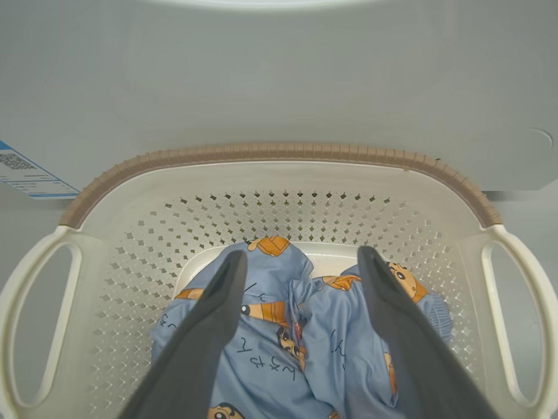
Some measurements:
Need to know the nearer one: the point at (394, 319) or the point at (462, 100). Answer: the point at (394, 319)
By what amount is the point at (469, 132) deeper than the point at (442, 358)? A rough figure will do. Answer: That's about 154 mm.
What is the distance between the point at (24, 372) and the point at (469, 132), measured point to point? A rough figure will do. Answer: About 480 mm, straight-line.
Give me the range from the camera to the point at (529, 322). A rough figure will do. Answer: Maybe 273 mm.
From the camera, how far is the point at (485, 180)? A rough figure will do. Answer: It's roughly 283 mm from the lens.
